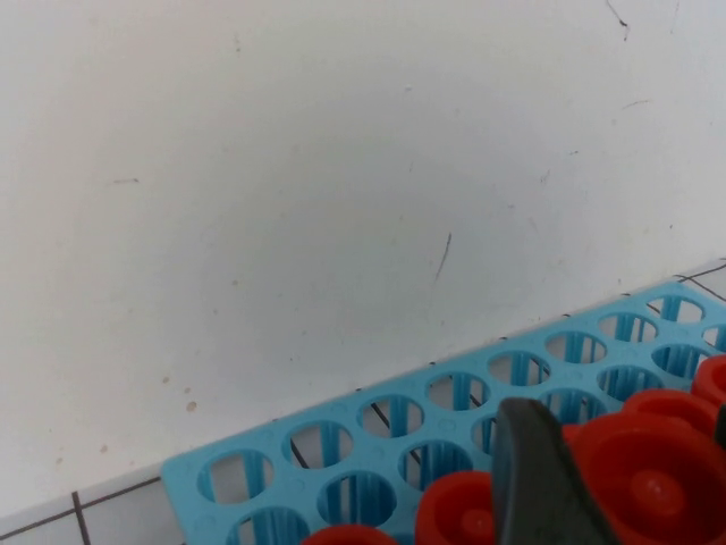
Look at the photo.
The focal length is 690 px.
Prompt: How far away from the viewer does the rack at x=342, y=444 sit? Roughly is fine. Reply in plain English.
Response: Its depth is about 0.28 metres.

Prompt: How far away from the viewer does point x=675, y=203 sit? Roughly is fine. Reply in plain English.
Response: Its depth is about 0.44 metres.

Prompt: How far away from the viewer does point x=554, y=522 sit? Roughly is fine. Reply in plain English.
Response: Its depth is about 0.08 metres.

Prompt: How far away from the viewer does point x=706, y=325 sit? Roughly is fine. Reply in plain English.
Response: Its depth is about 0.33 metres.

